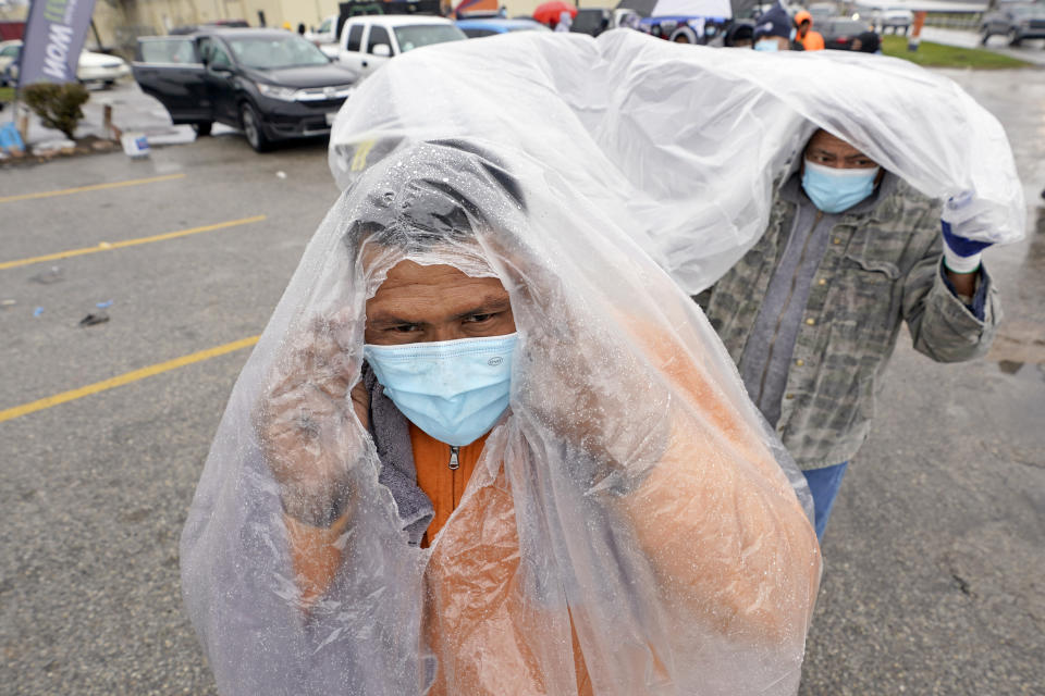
how wide is the blue surgical mask located at (447,384), more than 6.2 cm? True or false?
Answer:
true
